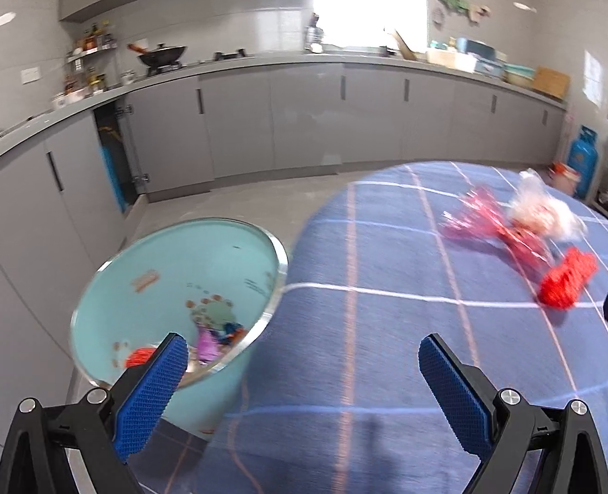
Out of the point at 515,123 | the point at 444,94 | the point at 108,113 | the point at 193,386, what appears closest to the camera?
the point at 193,386

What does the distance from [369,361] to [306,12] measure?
2.278 meters

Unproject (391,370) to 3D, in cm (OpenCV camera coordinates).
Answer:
(5.2, 7.3, 15.4)

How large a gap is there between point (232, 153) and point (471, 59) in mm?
1863

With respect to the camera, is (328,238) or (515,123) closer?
(328,238)

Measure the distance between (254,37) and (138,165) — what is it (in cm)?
119.6

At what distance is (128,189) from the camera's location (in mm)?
1567

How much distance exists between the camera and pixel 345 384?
0.484ft

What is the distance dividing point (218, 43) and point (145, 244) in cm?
198.0

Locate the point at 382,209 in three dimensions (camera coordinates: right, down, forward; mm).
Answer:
(84, -41, 302)

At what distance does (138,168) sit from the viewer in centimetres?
150.6

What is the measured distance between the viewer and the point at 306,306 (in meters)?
0.197

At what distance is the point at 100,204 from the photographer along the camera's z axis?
1.004 m

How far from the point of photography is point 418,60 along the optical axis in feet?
5.154

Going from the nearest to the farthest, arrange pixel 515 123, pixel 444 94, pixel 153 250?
pixel 153 250, pixel 444 94, pixel 515 123

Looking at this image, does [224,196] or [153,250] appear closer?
[153,250]

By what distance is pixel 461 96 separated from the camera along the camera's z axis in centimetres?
161.2

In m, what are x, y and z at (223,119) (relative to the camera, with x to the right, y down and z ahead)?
(-0.451, -0.723, 1.475)

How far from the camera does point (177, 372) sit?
0.093 meters

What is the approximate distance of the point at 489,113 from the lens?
1.723 meters

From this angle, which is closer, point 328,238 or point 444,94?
point 328,238

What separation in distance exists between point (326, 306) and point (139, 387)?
143 millimetres

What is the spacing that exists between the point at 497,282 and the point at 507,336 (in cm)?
6.3
